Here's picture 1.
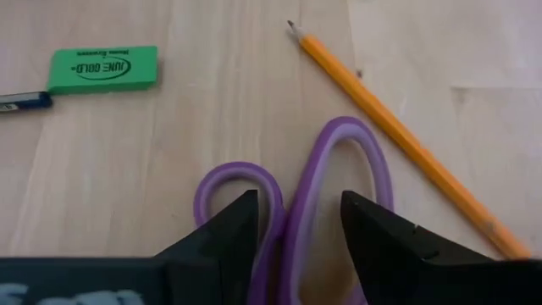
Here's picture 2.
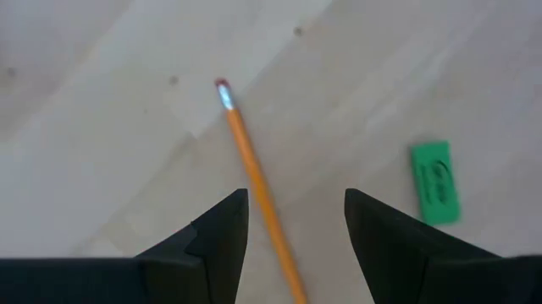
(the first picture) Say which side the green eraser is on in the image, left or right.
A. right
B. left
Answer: B
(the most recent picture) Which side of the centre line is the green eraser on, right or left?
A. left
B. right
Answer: B
